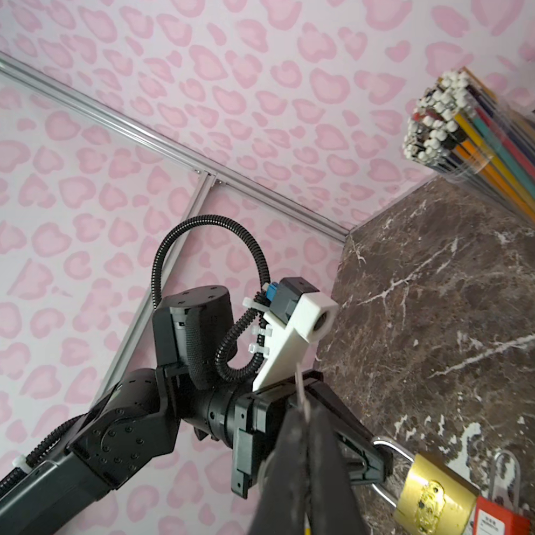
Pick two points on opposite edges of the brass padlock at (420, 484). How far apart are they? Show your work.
Real span ≈ 4.7 cm
Edges: (395, 518), (439, 460)
Span in pixels = √((439 − 395)² + (518 − 460)²) = 73 px
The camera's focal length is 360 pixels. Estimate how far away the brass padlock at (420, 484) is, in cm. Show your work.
Distance from the camera = focal length × real span / span in pixels = 360 × 4.7 / 73 = 23.2 cm
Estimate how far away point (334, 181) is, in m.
0.843
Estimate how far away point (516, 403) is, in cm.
34.6
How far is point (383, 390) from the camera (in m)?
0.547
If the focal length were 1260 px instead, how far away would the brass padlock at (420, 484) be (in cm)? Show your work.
Distance from the camera = focal length × real span / span in pixels = 1260 × 4.7 / 73 = 81.1 cm
